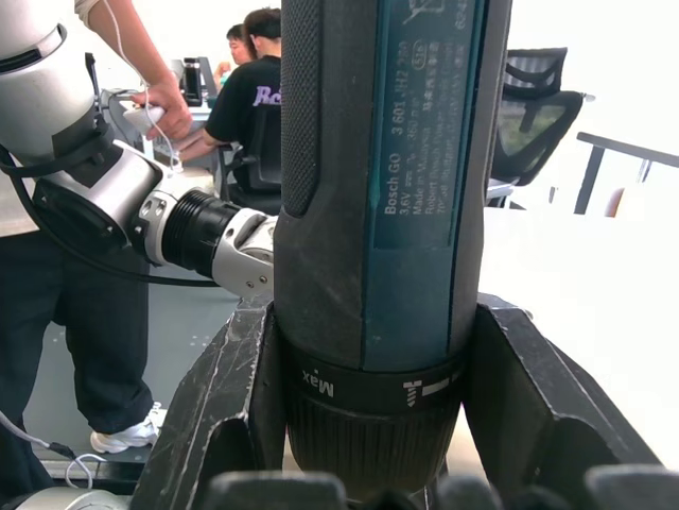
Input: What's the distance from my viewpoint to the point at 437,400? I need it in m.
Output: 0.076m
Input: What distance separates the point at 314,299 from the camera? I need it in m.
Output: 0.069m
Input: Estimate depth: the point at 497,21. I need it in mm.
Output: 59mm
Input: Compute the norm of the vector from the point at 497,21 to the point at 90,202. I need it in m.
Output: 0.258m
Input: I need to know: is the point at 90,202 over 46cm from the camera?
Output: no
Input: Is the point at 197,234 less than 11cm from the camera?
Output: no
